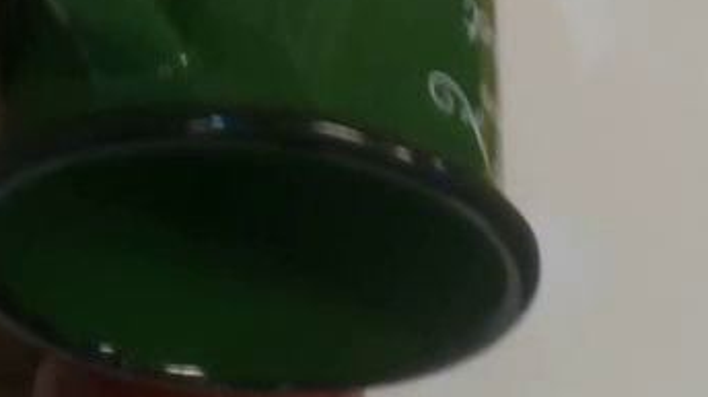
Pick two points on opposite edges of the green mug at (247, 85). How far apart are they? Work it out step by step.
Actual size ~ 7.1 cm
Opposite edges: (22, 49), (496, 125)
Size in pixels = sqrt((496 - 22)**2 + (125 - 49)**2) = 480 px
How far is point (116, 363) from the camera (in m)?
0.22
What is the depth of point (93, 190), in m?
0.22
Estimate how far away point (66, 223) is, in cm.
21.4
